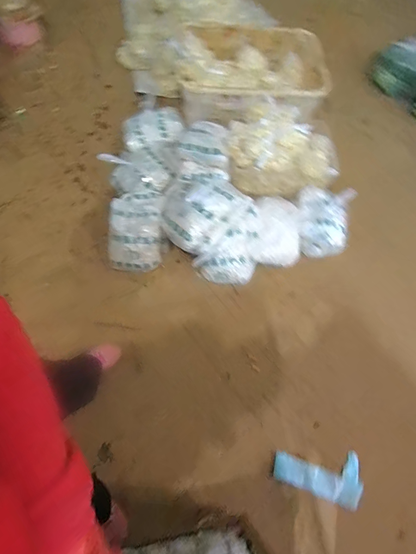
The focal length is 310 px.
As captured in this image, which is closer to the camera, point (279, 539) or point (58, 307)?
point (279, 539)

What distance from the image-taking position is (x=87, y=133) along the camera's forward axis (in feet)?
5.45

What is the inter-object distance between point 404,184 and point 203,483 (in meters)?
1.97

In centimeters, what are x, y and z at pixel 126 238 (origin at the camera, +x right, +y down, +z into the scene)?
(-32.5, -15.4, 124.5)

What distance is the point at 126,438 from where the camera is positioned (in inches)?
42.67

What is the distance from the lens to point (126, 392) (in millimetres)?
1147

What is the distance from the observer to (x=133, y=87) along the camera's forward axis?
1800 millimetres

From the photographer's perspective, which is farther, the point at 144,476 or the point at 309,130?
the point at 309,130

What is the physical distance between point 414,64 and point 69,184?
6.630 ft

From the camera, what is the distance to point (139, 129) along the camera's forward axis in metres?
1.46

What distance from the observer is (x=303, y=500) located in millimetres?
1049

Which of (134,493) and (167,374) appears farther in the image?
(167,374)

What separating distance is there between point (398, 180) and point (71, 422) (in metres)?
2.18

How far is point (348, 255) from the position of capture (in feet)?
7.04

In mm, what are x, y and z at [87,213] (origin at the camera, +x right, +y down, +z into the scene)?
(-556, -294, 1454)

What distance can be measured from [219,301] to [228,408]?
0.42 metres

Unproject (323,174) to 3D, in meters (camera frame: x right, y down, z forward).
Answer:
(0.479, -0.423, 1.300)

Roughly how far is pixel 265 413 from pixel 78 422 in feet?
2.20

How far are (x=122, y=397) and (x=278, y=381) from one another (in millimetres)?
591

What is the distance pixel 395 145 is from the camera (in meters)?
1.95

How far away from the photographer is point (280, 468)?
1.08 metres

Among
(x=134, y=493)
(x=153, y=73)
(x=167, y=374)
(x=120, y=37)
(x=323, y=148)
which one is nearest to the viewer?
(x=134, y=493)

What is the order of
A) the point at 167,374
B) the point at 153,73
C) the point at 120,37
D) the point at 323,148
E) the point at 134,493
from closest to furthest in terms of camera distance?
the point at 134,493
the point at 167,374
the point at 323,148
the point at 153,73
the point at 120,37
